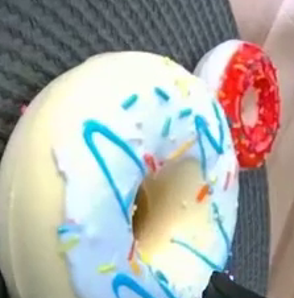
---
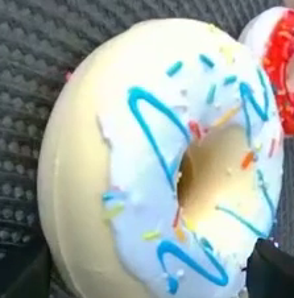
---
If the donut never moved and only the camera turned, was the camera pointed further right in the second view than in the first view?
no
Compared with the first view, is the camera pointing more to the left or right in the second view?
left
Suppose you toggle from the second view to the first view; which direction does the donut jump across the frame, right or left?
left
